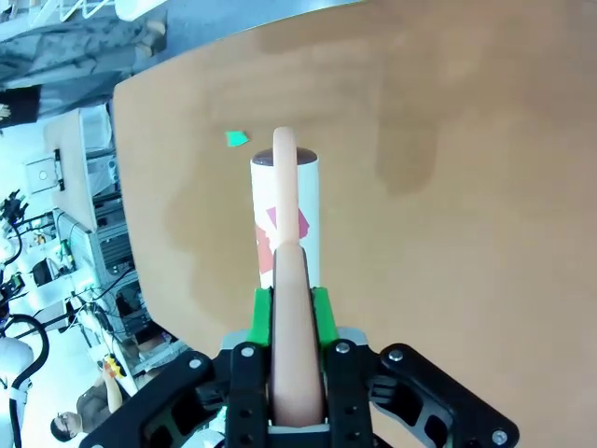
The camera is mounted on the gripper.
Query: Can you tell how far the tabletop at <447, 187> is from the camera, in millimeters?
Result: The tabletop at <447, 187> has a depth from the camera of 282 millimeters.
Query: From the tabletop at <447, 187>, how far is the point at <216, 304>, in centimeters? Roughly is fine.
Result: The segment joining the tabletop at <447, 187> and the point at <216, 304> has a length of 44 centimeters.
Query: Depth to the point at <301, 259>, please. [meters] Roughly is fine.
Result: Relative to the camera, the point at <301, 259> sits at a depth of 0.16 meters.
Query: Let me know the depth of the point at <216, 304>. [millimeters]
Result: The point at <216, 304> is at a depth of 577 millimeters.
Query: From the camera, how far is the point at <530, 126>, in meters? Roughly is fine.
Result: The point at <530, 126> appears at a camera distance of 0.22 meters.
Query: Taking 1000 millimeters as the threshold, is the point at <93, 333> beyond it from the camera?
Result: yes
